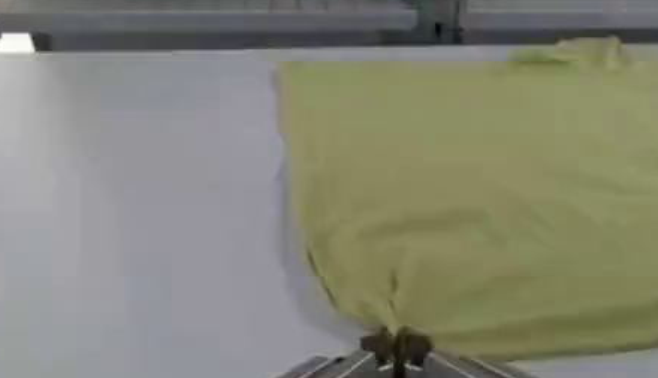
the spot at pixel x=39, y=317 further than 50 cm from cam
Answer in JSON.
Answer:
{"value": false}
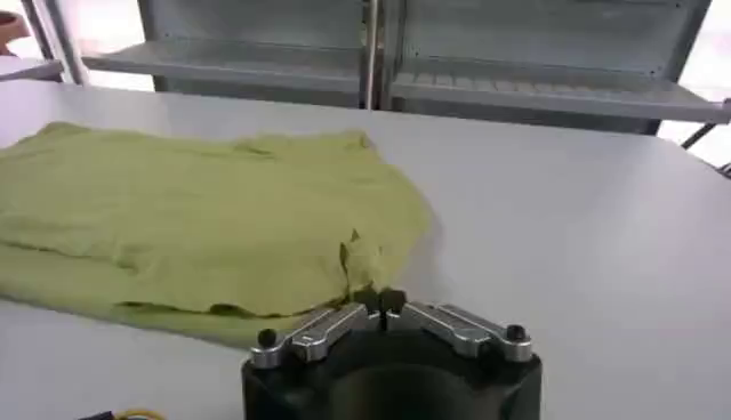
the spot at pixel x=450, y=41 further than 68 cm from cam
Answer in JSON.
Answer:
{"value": true}
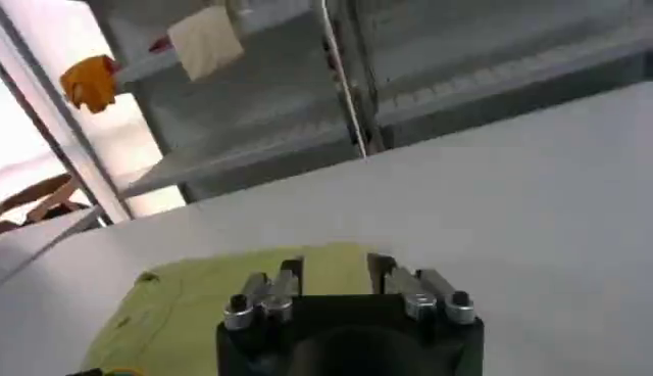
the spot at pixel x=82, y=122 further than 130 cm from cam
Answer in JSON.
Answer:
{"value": true}
